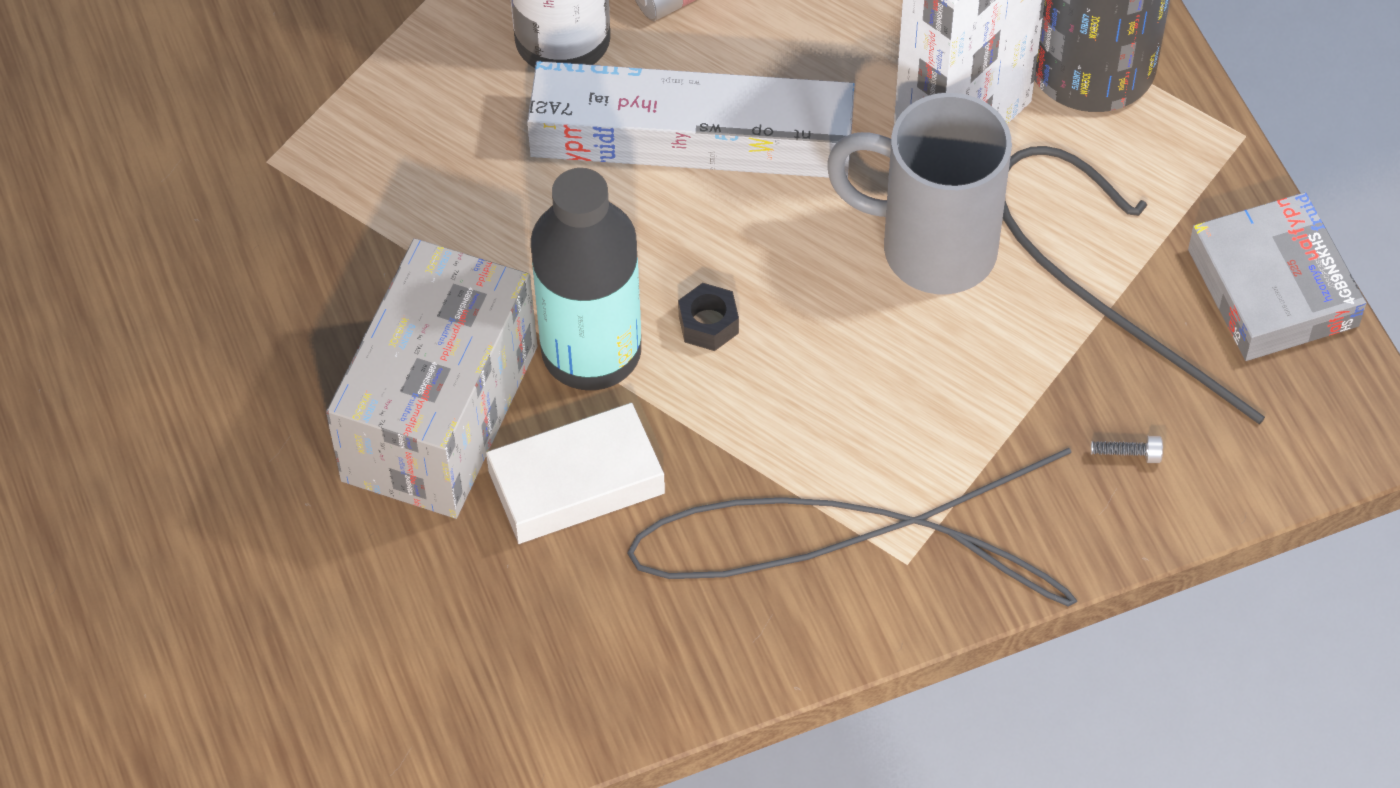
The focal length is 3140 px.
Q: Could you estimate how far the bottle at x=586, y=284 is from the camera? Roughly is fine.
A: about 1.7 m
Q: how far is it the bottle at x=586, y=284 to the box at x=433, y=378
Roughly is fine.
A: about 0.1 m
Q: From this vantage point, how far off is pixel x=1343, y=310? Roughly is fine.
A: about 1.8 m
Q: depth of the box at x=433, y=378
Roughly is fine.
A: about 1.7 m
Q: depth from camera for pixel x=947, y=532
Roughly is fine.
A: about 1.7 m
Q: Is distance camera to pixel x=435, y=693 smaller than 1 m? Answer yes or no.
A: no
